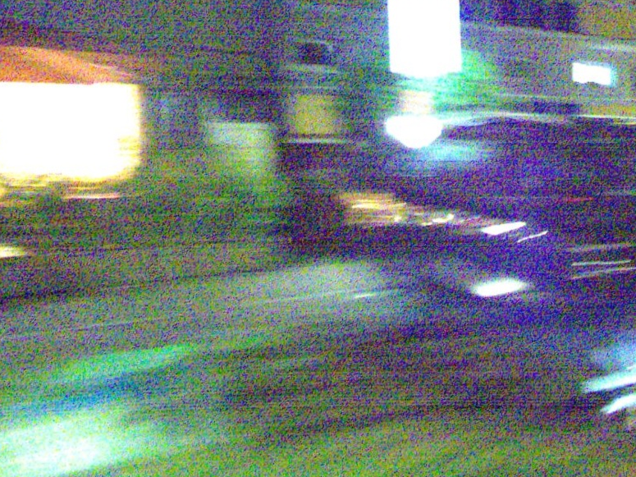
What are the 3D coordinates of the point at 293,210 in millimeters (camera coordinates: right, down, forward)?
(-411, -510, 15500)

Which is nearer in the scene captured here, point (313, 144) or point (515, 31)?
point (313, 144)

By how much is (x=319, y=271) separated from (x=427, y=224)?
4.25 m

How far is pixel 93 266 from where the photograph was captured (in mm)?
9430

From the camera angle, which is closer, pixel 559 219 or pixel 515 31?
pixel 559 219

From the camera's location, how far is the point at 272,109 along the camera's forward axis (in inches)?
622

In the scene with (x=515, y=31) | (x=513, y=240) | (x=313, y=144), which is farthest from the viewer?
(x=515, y=31)

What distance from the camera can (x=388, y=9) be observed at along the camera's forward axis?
46.1ft

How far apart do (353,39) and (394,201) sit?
13.7 m

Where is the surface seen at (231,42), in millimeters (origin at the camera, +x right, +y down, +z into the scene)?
(-1579, -3517, 15422)

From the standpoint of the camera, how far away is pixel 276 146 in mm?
15975

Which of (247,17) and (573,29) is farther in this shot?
(573,29)

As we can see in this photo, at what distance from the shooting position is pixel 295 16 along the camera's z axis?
18.3 m

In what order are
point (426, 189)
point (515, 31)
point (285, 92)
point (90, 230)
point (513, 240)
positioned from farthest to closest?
1. point (515, 31)
2. point (285, 92)
3. point (90, 230)
4. point (426, 189)
5. point (513, 240)

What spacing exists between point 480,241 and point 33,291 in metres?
5.52

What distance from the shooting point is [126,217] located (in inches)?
378

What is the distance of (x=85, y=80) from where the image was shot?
13803mm

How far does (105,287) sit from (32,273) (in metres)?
0.72

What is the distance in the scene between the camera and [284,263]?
11.3 meters

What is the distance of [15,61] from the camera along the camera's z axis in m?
12.9

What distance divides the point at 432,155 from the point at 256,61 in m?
10.2

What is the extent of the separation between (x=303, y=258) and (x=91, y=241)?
9.85 ft

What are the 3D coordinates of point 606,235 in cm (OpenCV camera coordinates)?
(157, 0, 429)
